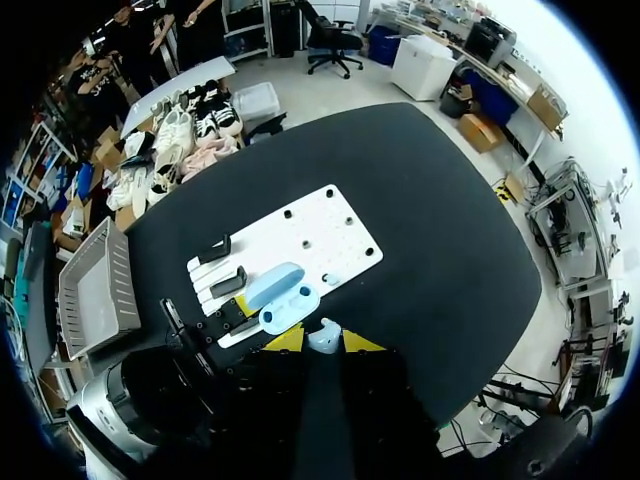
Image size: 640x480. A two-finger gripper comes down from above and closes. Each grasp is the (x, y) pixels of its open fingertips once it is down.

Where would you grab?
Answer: [[227, 274], [239, 298]]

